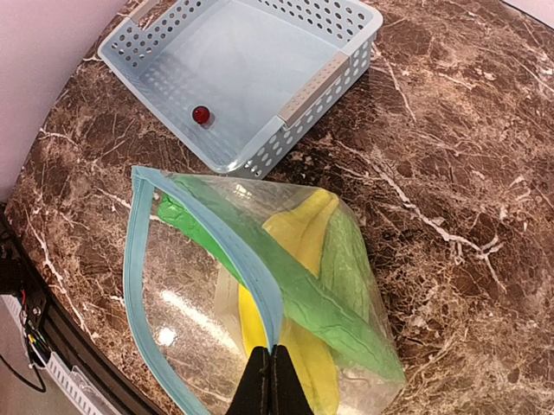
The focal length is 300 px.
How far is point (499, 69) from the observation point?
0.255m

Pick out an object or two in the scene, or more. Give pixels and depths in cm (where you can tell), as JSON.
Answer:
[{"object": "light-blue zipper", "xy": [228, 239]}, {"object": "bag", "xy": [187, 303], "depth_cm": 29.2}, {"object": "small red ball", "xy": [201, 114], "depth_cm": 31.8}, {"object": "yellow banana", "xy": [299, 232]}, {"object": "basket", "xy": [330, 86]}]

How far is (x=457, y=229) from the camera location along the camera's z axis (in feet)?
0.796

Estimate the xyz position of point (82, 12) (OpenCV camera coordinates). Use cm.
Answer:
(-37.3, -39.2, 42.2)

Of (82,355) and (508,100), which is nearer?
(508,100)

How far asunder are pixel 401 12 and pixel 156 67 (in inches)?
13.66

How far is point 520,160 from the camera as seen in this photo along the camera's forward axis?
0.234 meters

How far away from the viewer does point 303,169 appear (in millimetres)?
294

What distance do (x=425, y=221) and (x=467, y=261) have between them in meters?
0.058

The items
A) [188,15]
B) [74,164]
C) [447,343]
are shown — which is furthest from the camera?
[74,164]

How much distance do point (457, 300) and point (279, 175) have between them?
0.215 metres

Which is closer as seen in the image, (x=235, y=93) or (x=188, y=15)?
(x=235, y=93)

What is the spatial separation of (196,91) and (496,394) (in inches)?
19.11

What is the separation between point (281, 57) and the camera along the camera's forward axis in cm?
32.3

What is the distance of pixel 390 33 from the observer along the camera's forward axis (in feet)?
0.982

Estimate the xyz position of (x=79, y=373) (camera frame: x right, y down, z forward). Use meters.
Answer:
(-0.268, 0.233, 0.315)

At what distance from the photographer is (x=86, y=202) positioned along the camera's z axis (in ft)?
1.201

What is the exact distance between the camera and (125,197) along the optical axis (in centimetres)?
34.6
